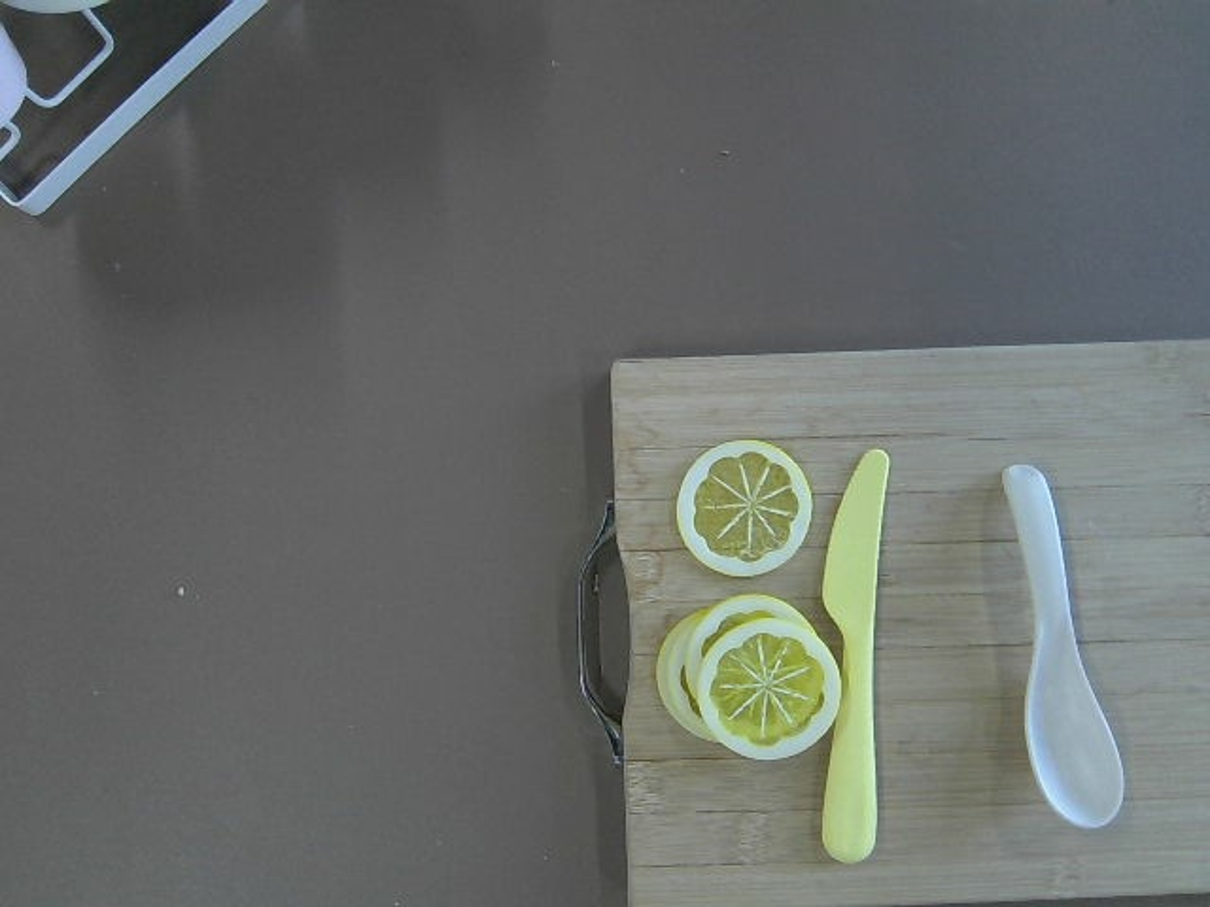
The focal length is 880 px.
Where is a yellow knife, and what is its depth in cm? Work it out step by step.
Position in the image: (855, 664)
Opposite edges: (843, 862), (857, 464)
Size in the image = √((857 − 843)² + (862 − 464)²) = 398 px
Physical size ≈ 16.7 cm
Depth = focal length × physical size / size in the image = 880 × 16.7 / 398 = 36.9 cm
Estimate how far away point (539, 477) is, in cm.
39.9
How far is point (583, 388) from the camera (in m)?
0.401
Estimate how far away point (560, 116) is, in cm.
41.0
